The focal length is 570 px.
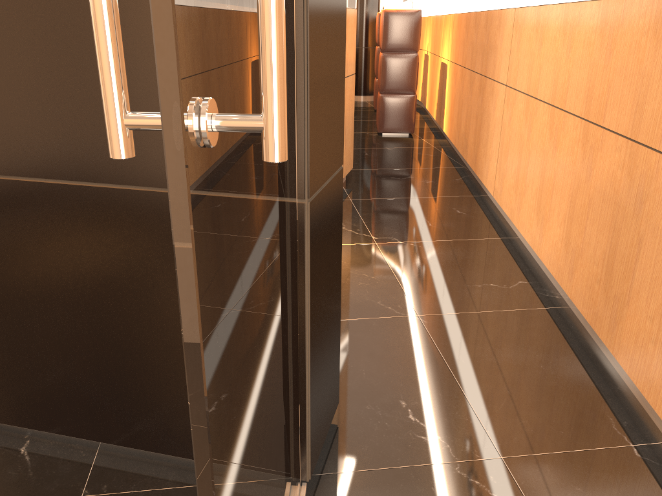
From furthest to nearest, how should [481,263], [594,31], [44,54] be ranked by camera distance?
1. [481,263]
2. [594,31]
3. [44,54]

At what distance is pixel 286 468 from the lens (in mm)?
1338

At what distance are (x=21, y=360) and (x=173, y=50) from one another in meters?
1.70

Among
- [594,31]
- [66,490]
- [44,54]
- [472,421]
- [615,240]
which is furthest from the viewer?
[594,31]

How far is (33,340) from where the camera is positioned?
1.78m

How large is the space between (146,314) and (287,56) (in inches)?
34.7

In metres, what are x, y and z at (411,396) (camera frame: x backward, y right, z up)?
(-2.21, 0.31, -0.57)

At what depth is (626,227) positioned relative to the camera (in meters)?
2.22

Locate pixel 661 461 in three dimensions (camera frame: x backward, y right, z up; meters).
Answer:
(-1.90, 1.09, -0.71)

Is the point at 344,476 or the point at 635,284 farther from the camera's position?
the point at 635,284

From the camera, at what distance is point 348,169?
16.5 feet

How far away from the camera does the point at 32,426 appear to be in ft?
6.31

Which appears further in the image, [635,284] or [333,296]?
[635,284]

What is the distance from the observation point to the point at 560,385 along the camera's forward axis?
7.52 ft

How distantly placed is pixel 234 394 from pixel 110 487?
1311 millimetres

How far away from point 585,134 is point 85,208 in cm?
218

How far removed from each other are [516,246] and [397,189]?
1476mm

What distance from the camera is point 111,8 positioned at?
51 cm

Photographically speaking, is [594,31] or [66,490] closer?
[66,490]

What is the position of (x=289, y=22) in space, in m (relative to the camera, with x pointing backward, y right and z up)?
(-1.16, -0.08, 0.46)

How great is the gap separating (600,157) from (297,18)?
1.74 metres

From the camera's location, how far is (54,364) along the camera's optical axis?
5.89ft

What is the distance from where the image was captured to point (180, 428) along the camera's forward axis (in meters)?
1.77
